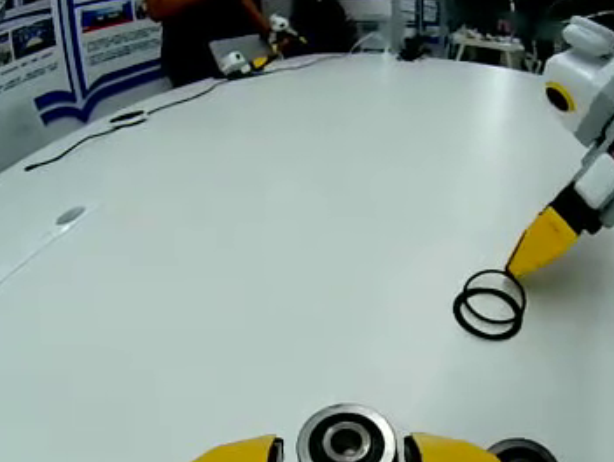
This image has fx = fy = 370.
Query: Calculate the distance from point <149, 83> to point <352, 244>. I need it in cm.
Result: 240.4 cm
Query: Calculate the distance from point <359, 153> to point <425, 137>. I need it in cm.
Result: 11.5 cm
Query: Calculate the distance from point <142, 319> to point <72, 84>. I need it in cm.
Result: 213.2 cm
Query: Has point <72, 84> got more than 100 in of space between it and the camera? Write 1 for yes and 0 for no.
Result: 0
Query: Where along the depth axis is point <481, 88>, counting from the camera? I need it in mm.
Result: 829 mm
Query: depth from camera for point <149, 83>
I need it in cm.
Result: 218.3 cm
